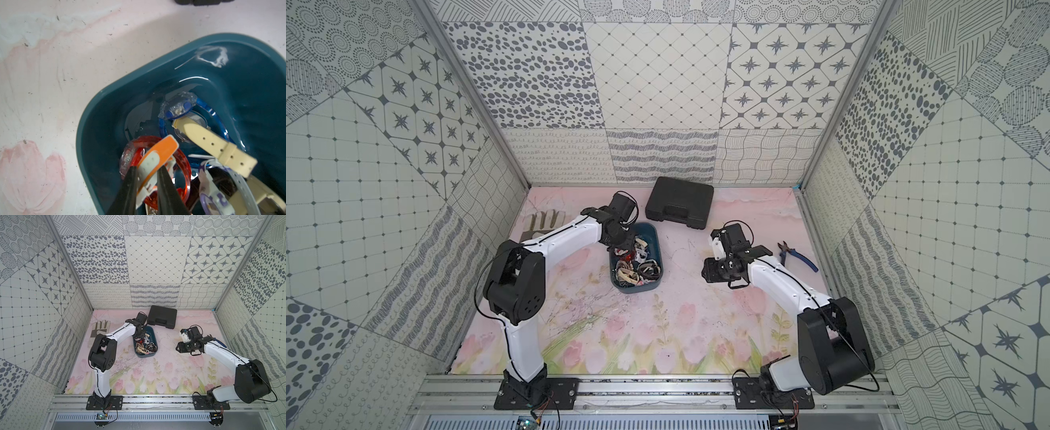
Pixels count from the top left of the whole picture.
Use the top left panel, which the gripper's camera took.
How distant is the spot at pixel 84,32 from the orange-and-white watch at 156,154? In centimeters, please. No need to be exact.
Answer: It comes to 17 cm.
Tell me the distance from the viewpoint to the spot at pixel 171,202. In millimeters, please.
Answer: About 62 mm from the camera.
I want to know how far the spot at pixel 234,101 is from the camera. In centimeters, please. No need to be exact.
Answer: Somewhere near 13 cm.
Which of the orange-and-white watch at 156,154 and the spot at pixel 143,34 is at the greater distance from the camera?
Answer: The spot at pixel 143,34 is further.
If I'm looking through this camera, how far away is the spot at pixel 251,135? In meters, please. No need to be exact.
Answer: Its depth is about 0.13 m.
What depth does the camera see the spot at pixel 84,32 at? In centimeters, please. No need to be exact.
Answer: Roughly 16 cm.
